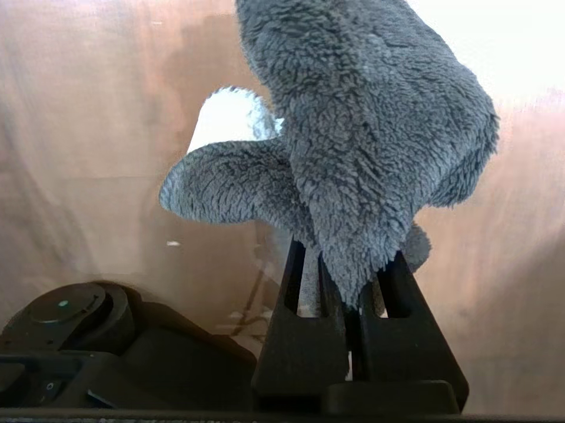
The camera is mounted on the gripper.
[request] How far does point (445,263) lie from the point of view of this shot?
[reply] around 493 mm
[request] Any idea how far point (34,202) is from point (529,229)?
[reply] around 635 mm
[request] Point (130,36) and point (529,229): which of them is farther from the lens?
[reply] point (529,229)
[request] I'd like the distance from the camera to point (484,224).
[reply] around 468 mm
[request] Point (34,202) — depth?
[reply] around 493 mm
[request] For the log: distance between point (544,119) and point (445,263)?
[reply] around 210 mm
